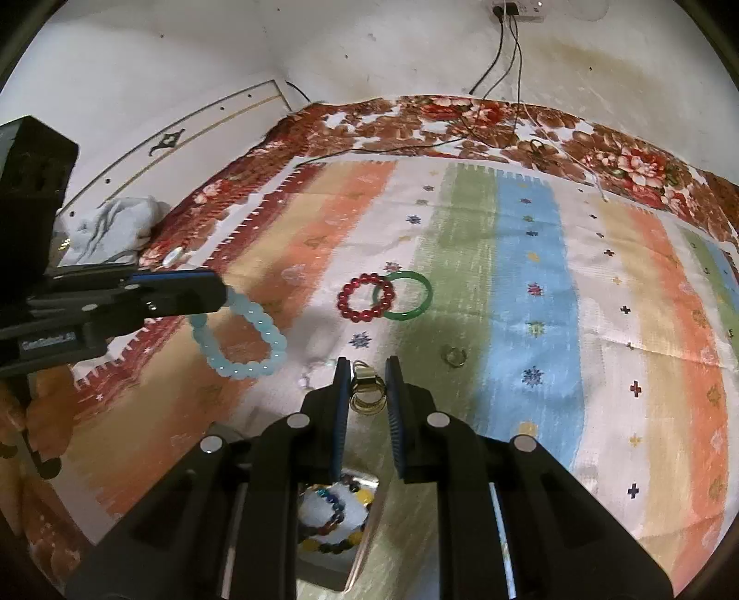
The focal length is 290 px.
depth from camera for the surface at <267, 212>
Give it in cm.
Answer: 54.3
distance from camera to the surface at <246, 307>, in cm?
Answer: 14.7
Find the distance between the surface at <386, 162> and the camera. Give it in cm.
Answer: 60.8
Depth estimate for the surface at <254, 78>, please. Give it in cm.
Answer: 82.6
